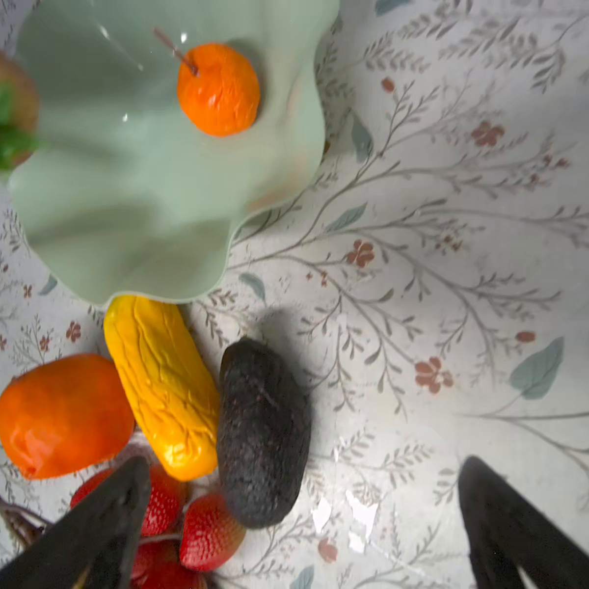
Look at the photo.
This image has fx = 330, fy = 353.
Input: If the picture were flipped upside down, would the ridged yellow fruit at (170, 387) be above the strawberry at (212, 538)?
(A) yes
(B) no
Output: (B) no
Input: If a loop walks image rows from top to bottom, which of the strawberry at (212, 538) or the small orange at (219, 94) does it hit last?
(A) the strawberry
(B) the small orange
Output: (A) the strawberry
